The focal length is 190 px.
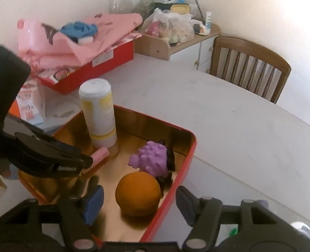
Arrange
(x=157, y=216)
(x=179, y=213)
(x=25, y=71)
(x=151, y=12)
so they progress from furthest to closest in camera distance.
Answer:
(x=151, y=12) > (x=179, y=213) > (x=157, y=216) > (x=25, y=71)

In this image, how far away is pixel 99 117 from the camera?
10.08 inches

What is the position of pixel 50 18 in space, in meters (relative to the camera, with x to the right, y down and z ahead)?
(-0.339, -0.374, 0.496)

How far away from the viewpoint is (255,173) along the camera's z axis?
0.286 meters

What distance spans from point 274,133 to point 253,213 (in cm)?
36.4

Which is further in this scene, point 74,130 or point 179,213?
point 74,130

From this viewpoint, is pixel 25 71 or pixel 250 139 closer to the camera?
pixel 25 71

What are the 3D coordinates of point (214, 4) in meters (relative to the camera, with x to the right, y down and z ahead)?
(0.354, -0.715, 0.905)

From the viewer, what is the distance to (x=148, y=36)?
60.0 cm

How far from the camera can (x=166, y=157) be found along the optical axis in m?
0.246

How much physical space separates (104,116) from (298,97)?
3.716ft

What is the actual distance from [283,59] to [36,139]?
45.59 inches

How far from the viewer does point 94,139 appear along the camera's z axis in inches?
11.22

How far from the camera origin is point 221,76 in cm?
107.6

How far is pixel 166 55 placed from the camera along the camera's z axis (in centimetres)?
60.9

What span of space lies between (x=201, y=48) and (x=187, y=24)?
176 millimetres

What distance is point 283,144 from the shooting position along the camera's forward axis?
0.341 metres

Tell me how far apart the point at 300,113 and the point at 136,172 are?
1.173 metres

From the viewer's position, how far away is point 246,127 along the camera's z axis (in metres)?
0.373

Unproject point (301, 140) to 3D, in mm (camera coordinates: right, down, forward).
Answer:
(352, 23, 354)

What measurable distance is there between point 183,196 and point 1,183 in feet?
0.588

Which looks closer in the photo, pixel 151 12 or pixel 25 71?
pixel 25 71

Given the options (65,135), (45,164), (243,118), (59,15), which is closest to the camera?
(45,164)
